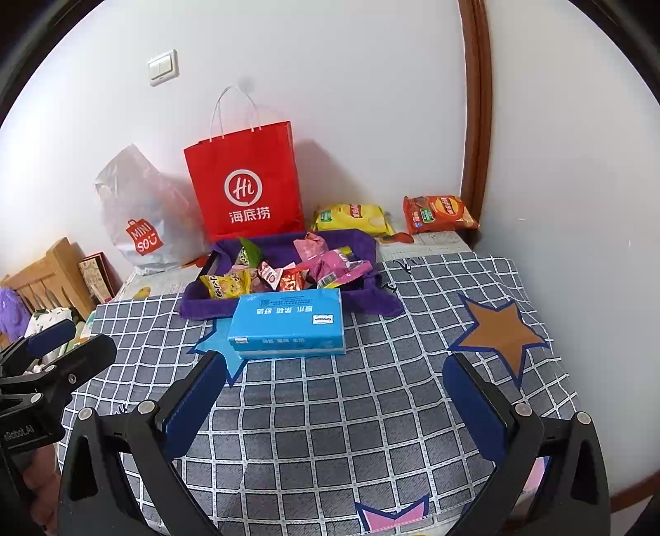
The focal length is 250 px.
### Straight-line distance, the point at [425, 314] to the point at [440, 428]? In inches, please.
approximately 7.4 in

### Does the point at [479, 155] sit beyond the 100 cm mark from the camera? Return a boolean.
false

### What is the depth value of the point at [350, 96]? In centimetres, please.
approximately 48.4 cm

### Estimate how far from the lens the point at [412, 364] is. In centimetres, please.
approximately 32.1 cm

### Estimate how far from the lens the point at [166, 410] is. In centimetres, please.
approximately 6.3 cm

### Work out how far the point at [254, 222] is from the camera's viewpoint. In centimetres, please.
approximately 53.4 cm

